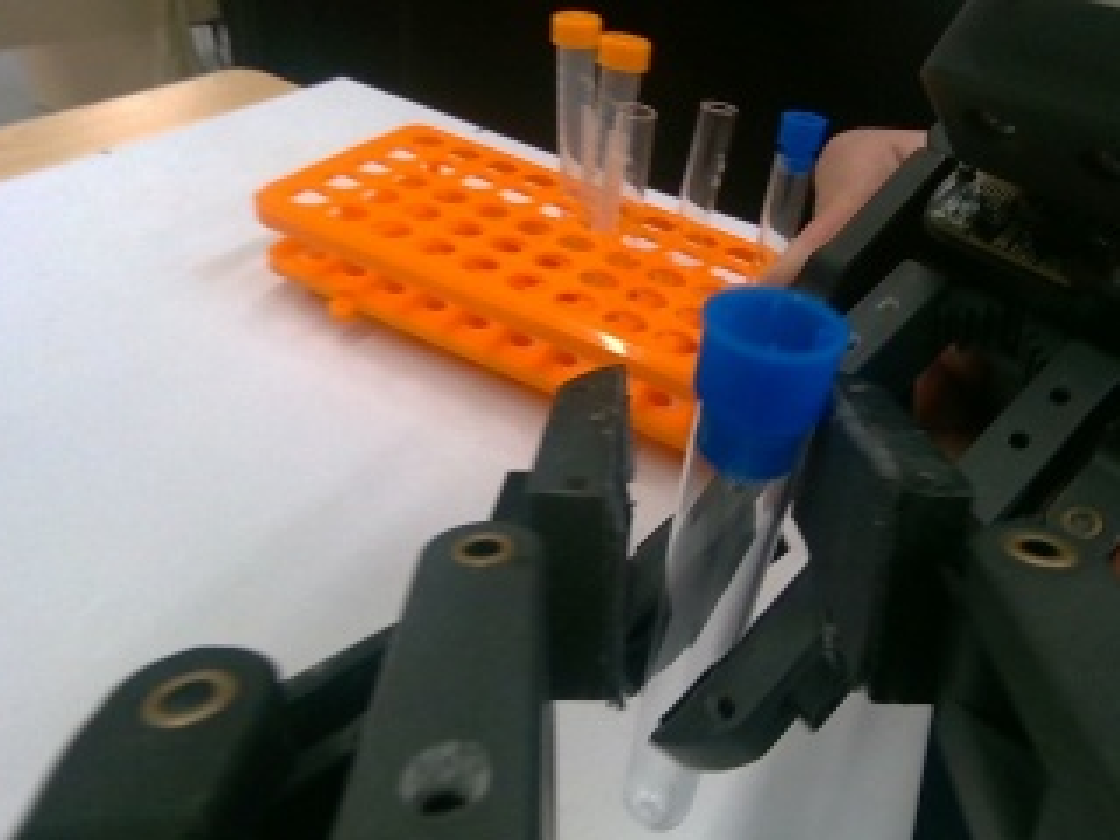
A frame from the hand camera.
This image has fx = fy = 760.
Q: Does a 30 millimeters opening suffice to grasp the blue cap at (x=747, y=411) across its width? Return a boolean.
A: True
Q: The blue cap at (x=747, y=411): how long? (in mm) Just the number.
A: 23
Q: How far is the blue cap at (x=747, y=411) from me, looking through this camera? (in mm) Just the number.
A: 89
